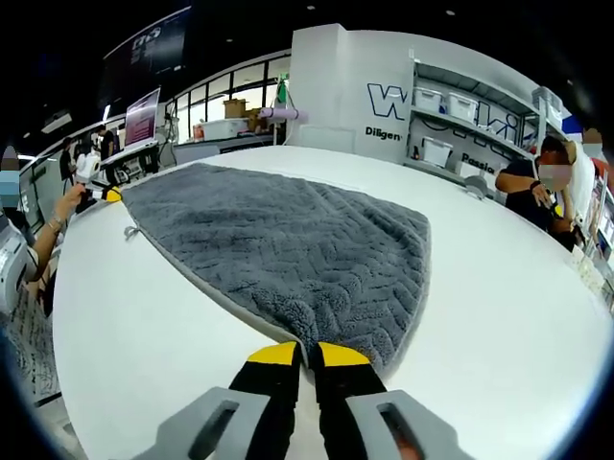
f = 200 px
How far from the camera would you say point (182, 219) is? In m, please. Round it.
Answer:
0.24 m
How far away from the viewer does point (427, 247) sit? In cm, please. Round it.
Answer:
23 cm
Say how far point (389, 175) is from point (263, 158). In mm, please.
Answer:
466 mm
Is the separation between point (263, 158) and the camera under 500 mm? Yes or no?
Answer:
no
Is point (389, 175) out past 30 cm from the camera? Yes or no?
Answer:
yes
